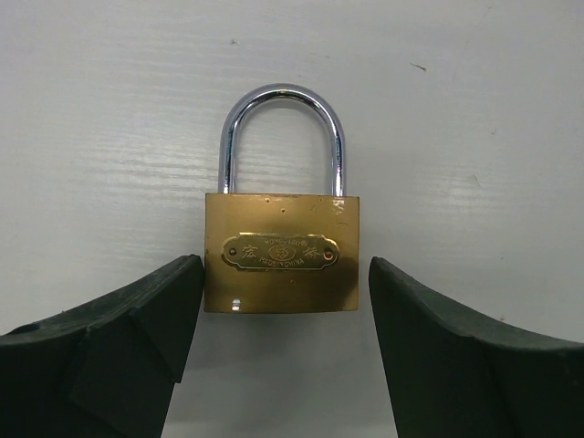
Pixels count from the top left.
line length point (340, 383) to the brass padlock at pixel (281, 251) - 3.0 in.
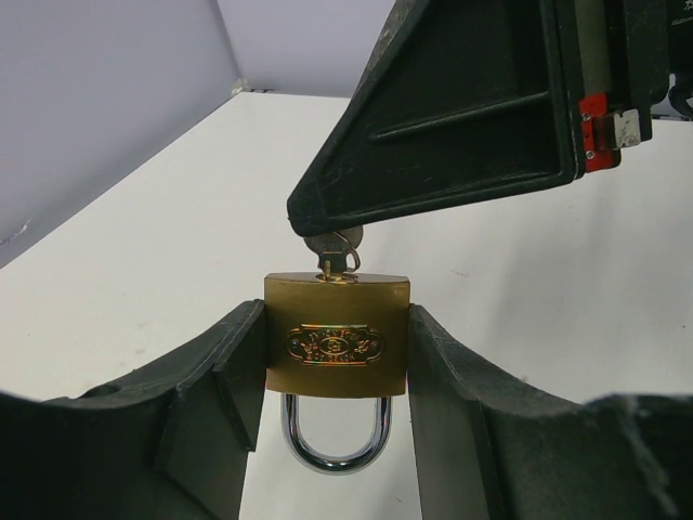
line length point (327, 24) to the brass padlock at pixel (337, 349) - 25.9 in.
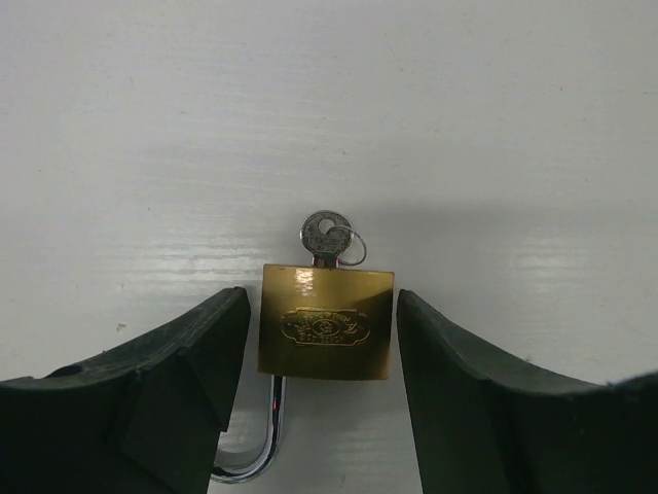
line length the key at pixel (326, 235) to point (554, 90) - 4.6 in.
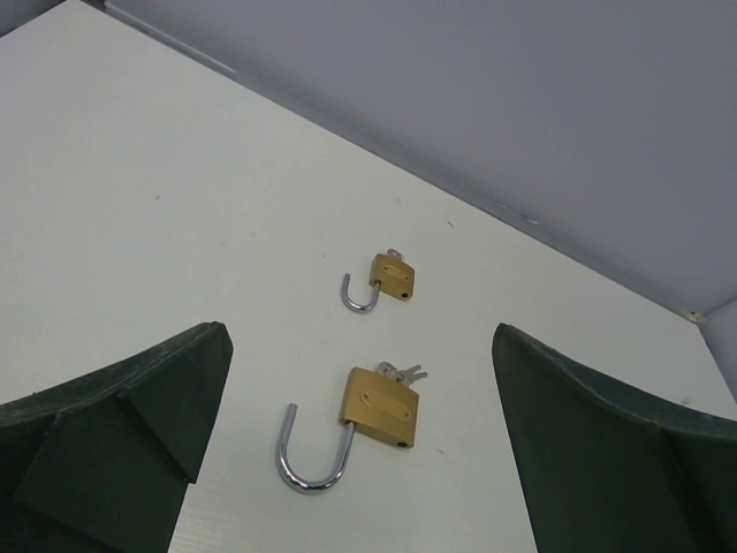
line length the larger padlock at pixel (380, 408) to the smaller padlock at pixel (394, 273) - 6.3 in.
